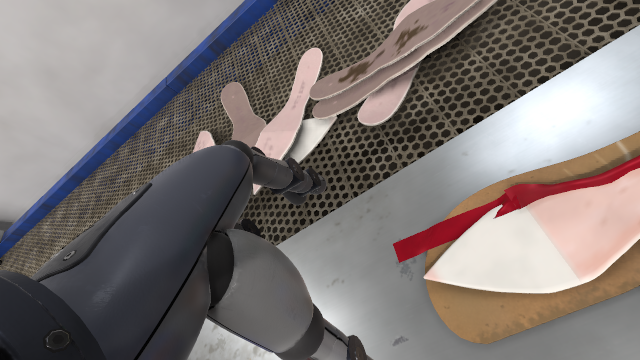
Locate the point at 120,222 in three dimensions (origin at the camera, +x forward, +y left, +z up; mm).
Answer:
(86, 53, -11)

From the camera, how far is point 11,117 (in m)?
0.823

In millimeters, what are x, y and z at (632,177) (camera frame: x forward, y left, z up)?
(220, -214, 2)

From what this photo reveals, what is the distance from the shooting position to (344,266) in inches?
13.30

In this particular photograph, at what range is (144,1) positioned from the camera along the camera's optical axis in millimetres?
706

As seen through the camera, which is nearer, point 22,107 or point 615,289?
point 615,289

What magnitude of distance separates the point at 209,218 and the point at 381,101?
33.2cm

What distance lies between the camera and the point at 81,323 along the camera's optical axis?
0.061 metres

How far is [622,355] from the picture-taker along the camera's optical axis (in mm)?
203

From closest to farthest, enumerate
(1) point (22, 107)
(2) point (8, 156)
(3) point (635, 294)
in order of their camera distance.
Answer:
(3) point (635, 294) < (1) point (22, 107) < (2) point (8, 156)

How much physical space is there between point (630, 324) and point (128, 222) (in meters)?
0.289

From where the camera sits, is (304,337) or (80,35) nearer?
(304,337)

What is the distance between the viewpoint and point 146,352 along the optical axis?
0.067m

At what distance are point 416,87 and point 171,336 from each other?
374 mm

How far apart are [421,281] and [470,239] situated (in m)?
0.057

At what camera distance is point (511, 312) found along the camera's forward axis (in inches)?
9.48

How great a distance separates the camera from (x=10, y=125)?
2.751 feet

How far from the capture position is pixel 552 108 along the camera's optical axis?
0.285 metres

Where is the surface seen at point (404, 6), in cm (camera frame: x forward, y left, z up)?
(45.5, -11.9, 24.5)

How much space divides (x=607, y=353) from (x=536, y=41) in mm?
277

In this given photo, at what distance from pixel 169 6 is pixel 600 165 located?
82.4 cm

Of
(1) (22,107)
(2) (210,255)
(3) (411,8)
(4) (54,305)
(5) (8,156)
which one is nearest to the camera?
(4) (54,305)

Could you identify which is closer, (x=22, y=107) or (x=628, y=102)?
(x=628, y=102)
